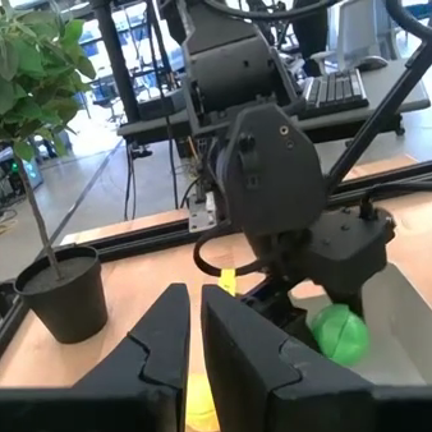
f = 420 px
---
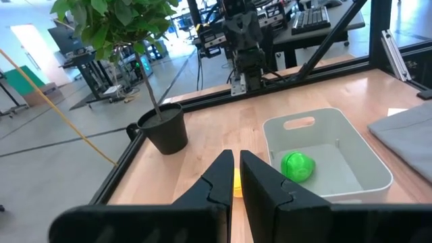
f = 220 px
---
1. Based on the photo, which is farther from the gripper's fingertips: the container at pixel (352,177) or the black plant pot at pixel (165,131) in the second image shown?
The black plant pot
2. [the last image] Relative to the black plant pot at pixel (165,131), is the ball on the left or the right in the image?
Right
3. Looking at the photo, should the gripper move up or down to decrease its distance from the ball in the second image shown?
Down
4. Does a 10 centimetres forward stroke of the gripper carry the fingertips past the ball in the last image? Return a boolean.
False
